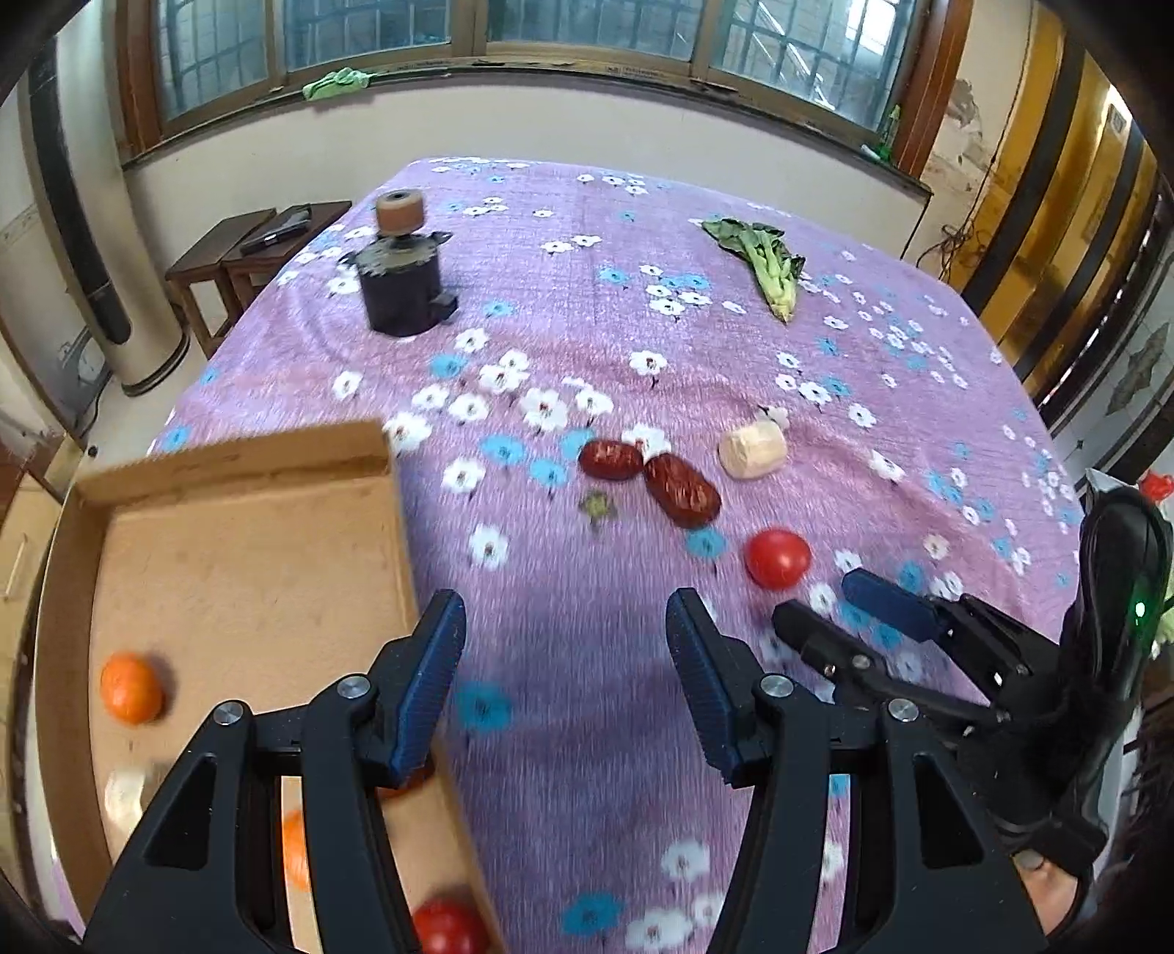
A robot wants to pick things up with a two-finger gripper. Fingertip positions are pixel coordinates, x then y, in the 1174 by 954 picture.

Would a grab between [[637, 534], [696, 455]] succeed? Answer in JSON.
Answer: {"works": true}

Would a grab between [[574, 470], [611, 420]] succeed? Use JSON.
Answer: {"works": false, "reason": "blocked"}

